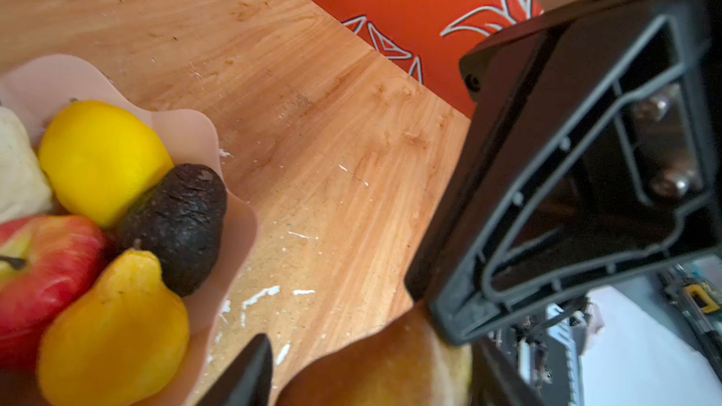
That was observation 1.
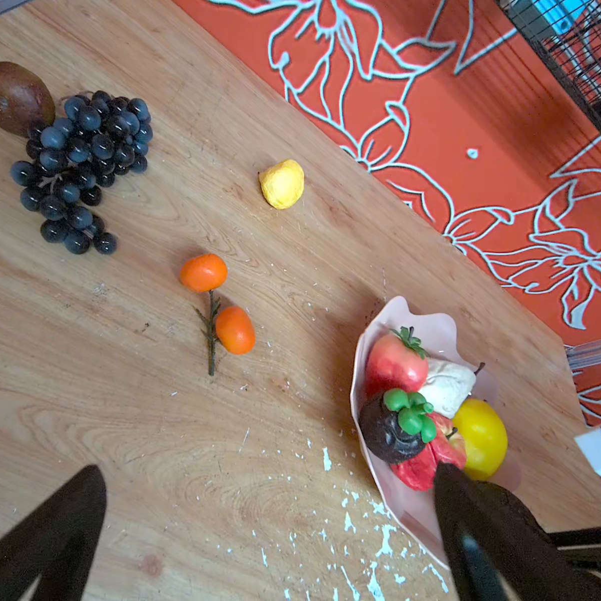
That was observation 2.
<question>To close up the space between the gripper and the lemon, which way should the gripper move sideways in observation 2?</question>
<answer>right</answer>
